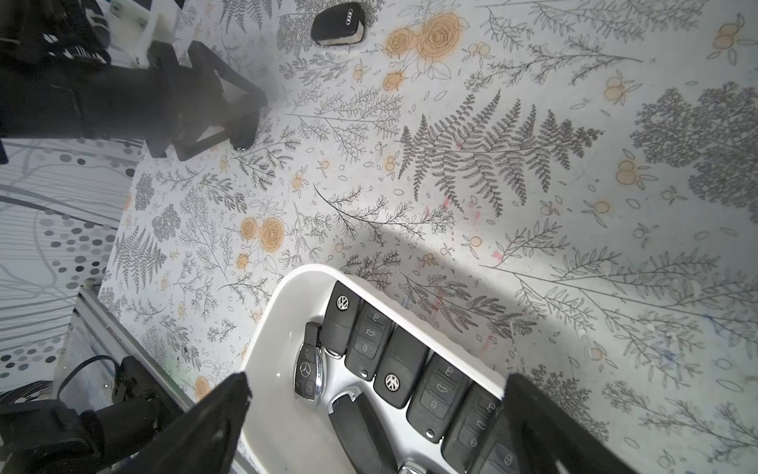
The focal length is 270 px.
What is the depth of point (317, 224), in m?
0.295
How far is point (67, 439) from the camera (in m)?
0.268
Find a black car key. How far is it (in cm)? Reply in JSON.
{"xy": [398, 372], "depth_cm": 22.2}
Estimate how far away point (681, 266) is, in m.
0.172
